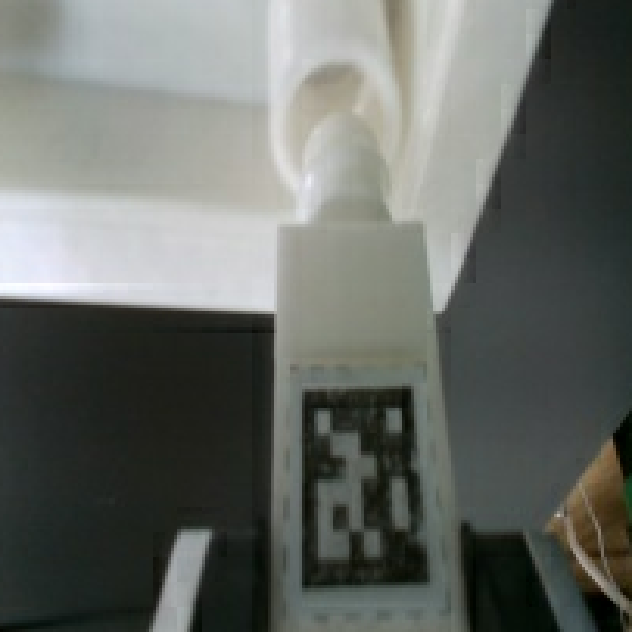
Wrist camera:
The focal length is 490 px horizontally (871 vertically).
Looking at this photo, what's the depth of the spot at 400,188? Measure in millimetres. 136
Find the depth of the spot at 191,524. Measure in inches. 11.7
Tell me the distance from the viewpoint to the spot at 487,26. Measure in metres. 0.112
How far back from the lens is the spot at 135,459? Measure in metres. 0.255
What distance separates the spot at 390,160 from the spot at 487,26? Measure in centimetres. 3.1
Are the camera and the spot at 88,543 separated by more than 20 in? Nope.
